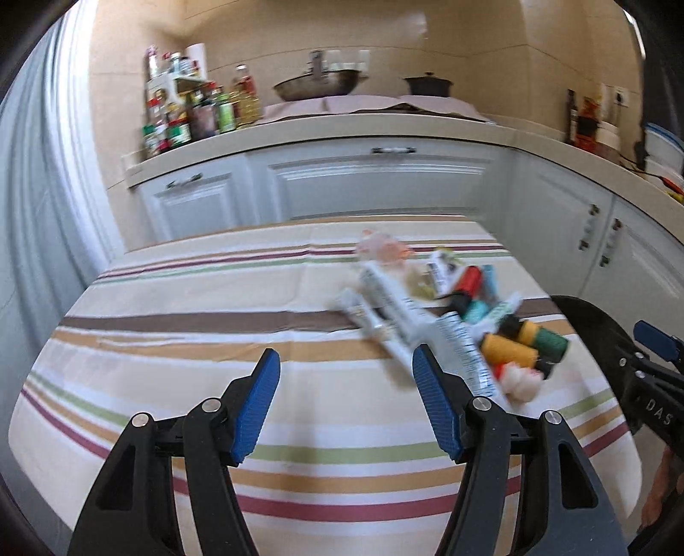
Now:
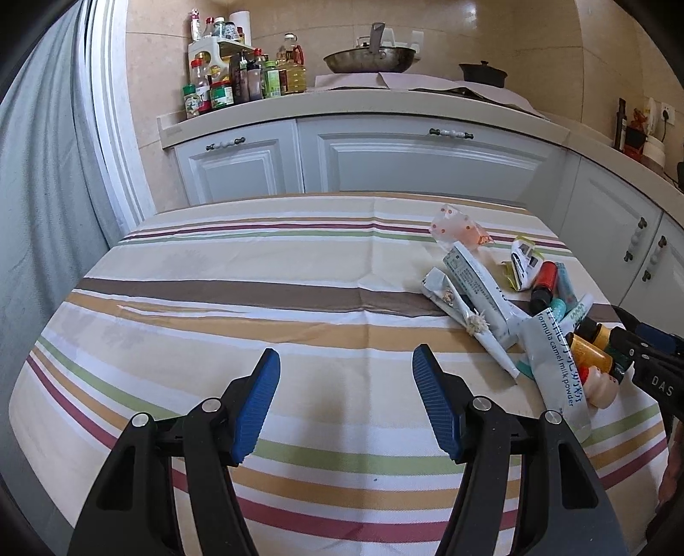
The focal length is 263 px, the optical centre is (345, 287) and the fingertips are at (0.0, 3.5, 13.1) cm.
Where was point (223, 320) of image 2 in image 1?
[179, 346]
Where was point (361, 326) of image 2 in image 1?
[286, 342]
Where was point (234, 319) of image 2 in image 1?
[188, 344]
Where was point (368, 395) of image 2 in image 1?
[299, 400]
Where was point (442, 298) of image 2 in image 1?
[354, 313]
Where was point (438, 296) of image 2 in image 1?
[350, 312]
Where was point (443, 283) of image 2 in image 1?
[353, 300]
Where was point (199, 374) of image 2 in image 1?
[165, 393]
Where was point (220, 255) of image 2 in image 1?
[177, 291]
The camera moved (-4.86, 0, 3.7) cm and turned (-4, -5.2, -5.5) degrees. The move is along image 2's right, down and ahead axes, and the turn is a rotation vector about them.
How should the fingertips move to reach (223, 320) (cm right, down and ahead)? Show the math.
Match in image 1: (179, 346)
Lens distortion: too large to triangulate
Estimated depth ≈ 20.4 cm
Right of the camera ≈ -10.3 cm
Down from the camera ≈ 2.8 cm
Offset = (right, down, depth) - fingertips = (-10.3, 2.8, 20.4) - (0.0, 3.5, 13.1) = (-10.3, -0.7, 7.3) cm
Is that point where the fingertips would close? no
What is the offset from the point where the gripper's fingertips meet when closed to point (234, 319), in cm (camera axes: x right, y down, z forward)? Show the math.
Match in image 1: (188, 344)
Lens distortion: too large to triangulate
Estimated depth ≈ 20.5 cm
Right of the camera ≈ -9.2 cm
Down from the camera ≈ 2.7 cm
Offset = (right, down, depth) - fingertips = (-9.2, 2.7, 20.5) - (0.0, 3.5, 13.1) = (-9.2, -0.8, 7.4) cm
Is that point where the fingertips would close? no
